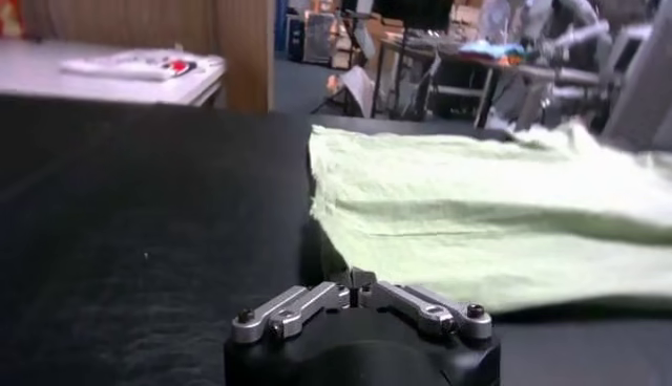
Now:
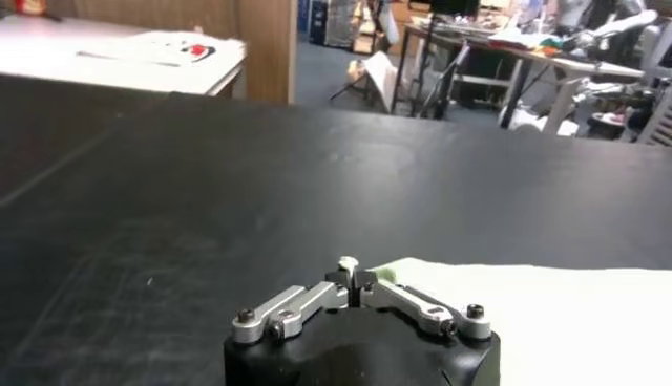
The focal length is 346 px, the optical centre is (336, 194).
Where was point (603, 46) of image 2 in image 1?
[564, 55]
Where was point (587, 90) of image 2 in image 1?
[551, 96]
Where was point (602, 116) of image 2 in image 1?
[568, 119]
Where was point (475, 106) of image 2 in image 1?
[451, 116]
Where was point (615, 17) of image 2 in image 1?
[573, 27]
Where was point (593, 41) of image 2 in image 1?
[555, 50]
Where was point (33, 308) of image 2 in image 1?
[44, 285]
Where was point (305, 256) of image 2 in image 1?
[288, 237]
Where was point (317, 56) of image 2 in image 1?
[296, 72]
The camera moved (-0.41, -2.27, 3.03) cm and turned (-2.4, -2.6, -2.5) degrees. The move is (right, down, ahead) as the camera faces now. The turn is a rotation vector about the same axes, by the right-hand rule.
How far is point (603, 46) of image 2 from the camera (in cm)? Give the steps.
In image 1: (564, 55)
Lens distortion: small
With the camera's turn undone = (564, 55) rotated by (2.4, 2.6, 2.5) degrees = (598, 44)
Disparity in x = 598 − 603 = -5 px, too small to triangulate
Depth by eye ≈ 225.0 cm
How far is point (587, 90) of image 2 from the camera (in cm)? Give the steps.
In image 1: (551, 96)
Lens distortion: small
With the camera's turn undone = (551, 96) rotated by (2.4, 2.6, 2.5) degrees = (581, 87)
Disparity in x = 581 − 587 = -6 px, too small to triangulate
Depth by eye ≈ 182.0 cm
